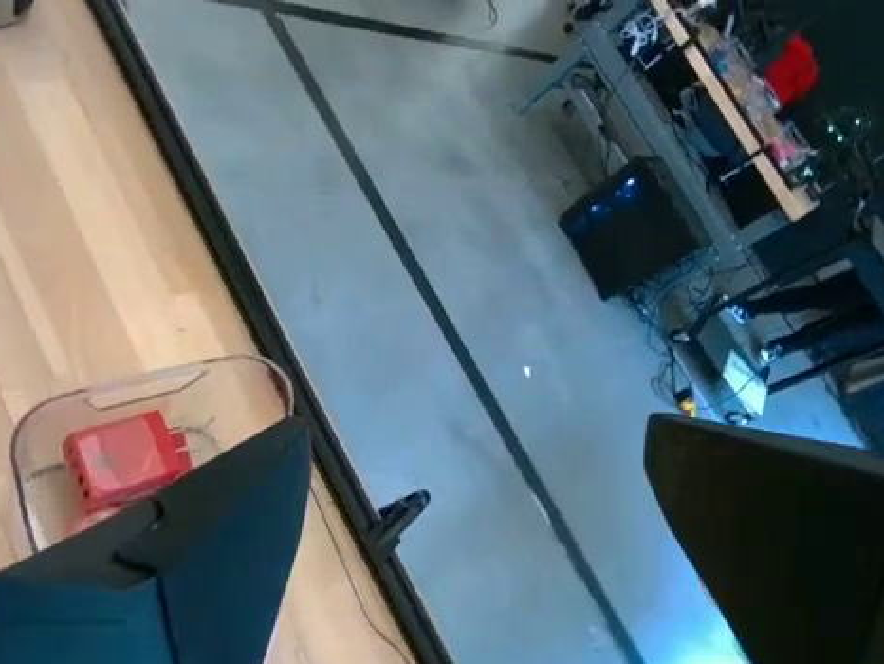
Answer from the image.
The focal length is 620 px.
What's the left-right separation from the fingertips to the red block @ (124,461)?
Left by 199 mm

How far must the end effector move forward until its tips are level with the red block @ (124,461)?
232 mm

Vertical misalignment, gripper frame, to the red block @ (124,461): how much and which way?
Down by 149 mm

